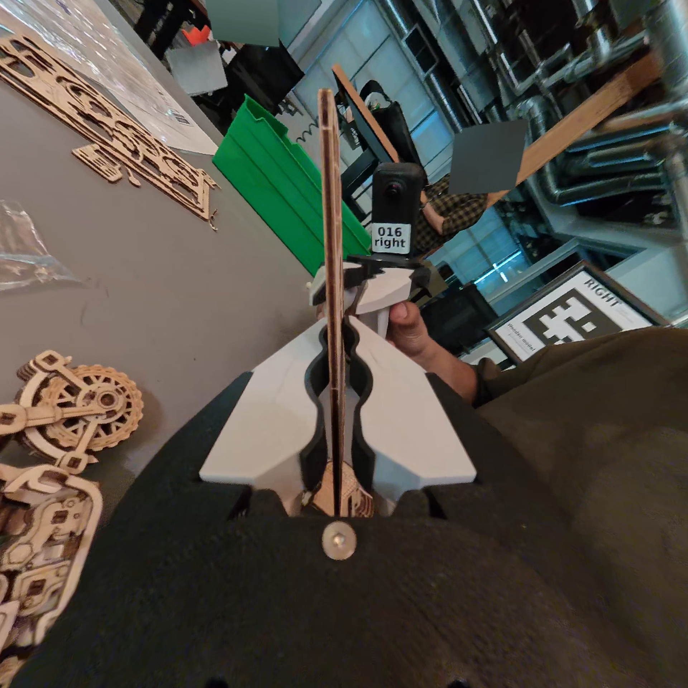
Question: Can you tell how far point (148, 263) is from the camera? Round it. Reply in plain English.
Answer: Point (148, 263) sits about 0.22 meters away.

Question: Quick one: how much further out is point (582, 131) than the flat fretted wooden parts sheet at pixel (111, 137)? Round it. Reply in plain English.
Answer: 1.97 meters, approximately.

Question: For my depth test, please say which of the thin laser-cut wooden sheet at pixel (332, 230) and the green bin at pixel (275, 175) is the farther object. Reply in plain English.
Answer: The green bin is further.

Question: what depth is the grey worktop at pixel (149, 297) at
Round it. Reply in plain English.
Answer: It's about 0.20 meters away.

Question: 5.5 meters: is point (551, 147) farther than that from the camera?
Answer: no

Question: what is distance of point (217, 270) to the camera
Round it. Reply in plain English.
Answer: Its depth is about 0.29 meters.

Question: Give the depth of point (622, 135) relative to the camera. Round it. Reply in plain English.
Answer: Point (622, 135) sits about 2.09 meters away.

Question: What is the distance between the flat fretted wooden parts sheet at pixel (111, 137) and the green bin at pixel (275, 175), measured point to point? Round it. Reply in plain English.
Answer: Approximately 0.21 meters.

